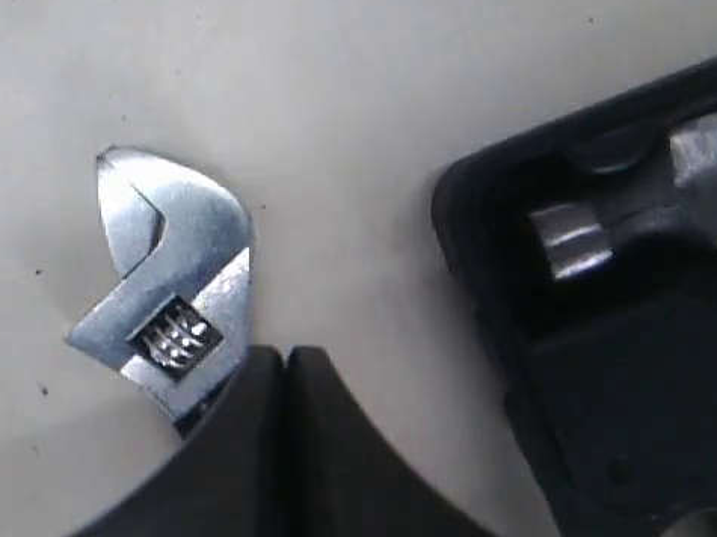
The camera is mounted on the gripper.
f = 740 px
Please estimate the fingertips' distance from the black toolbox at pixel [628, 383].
8.3 cm

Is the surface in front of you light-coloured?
Yes, it is

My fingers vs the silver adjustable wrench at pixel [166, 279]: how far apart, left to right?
left 2.4 cm

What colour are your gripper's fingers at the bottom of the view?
Black

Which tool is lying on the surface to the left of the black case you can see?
An adjustable wrench

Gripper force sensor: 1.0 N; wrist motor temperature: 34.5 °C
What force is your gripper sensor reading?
My gripper force sensor reads 1.0 N.

